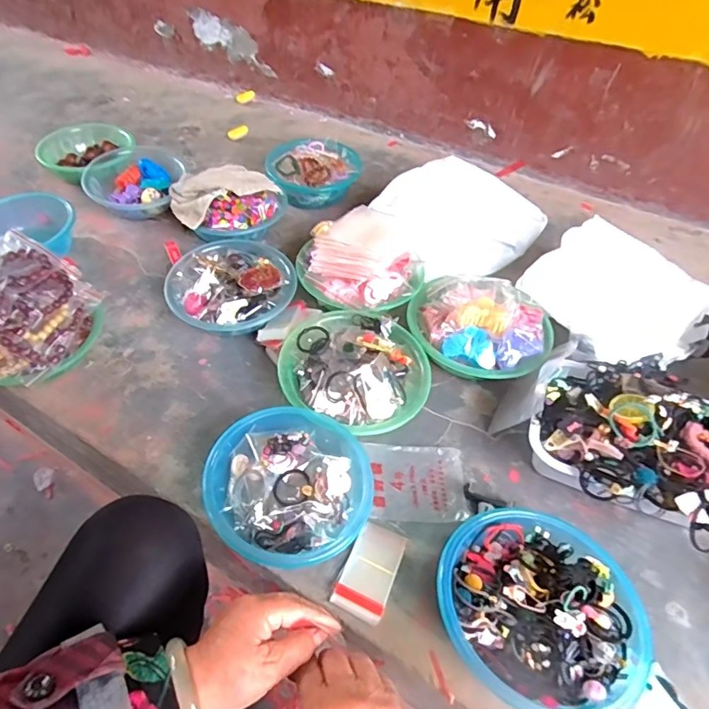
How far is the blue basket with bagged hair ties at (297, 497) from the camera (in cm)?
69.6
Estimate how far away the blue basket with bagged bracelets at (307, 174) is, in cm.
120.2
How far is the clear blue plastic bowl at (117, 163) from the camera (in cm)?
115.1
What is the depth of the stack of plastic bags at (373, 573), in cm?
65.7
